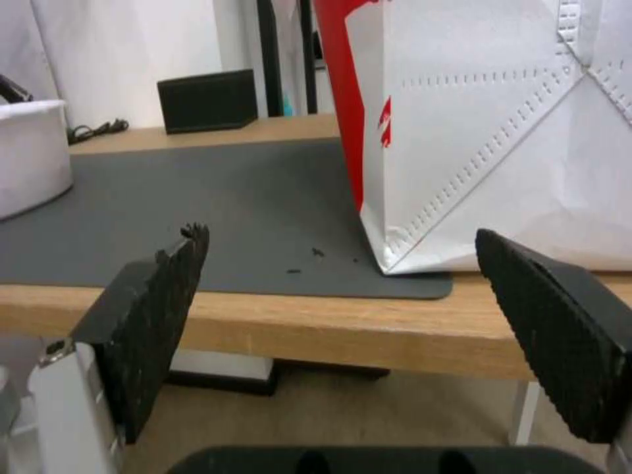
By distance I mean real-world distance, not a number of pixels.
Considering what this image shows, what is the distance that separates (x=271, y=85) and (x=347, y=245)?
0.790 m

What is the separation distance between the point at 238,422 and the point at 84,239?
91.0 centimetres

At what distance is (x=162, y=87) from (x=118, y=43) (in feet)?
0.848

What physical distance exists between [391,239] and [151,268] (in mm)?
169

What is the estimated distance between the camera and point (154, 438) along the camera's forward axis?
1134 mm

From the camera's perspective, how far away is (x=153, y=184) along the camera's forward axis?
498mm

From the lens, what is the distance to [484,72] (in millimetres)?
186

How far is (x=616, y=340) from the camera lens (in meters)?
0.070

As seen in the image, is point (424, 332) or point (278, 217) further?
point (278, 217)

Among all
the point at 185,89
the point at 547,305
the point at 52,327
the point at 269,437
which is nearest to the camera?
the point at 547,305

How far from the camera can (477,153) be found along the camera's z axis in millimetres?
199

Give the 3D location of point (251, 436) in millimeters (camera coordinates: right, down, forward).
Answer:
(-224, 513, 1092)

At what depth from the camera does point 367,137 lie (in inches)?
8.87

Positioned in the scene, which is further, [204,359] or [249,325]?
[204,359]

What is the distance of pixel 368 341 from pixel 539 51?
16.1 cm

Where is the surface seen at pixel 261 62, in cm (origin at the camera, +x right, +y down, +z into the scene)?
(-18.9, -44.9, 110.1)

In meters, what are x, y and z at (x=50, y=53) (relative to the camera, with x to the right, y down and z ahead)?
(-0.780, -0.402, 0.931)

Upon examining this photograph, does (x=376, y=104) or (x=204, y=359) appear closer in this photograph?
(x=376, y=104)

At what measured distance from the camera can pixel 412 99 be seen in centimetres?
20.0

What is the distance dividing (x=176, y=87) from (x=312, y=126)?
33.7cm

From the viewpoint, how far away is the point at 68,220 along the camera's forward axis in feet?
1.379

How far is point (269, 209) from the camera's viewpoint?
1.237ft

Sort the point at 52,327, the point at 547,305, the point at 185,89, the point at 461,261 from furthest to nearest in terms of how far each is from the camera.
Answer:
the point at 185,89
the point at 52,327
the point at 461,261
the point at 547,305
